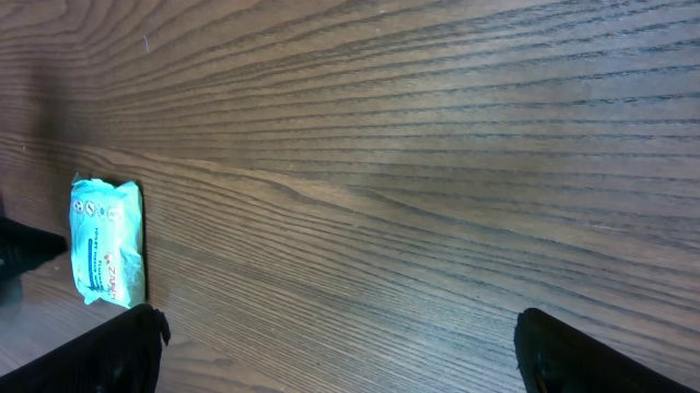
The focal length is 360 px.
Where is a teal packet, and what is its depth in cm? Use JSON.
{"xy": [105, 205], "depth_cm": 29.4}
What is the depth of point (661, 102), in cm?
13.9
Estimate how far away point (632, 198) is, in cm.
14.9
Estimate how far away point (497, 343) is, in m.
0.188
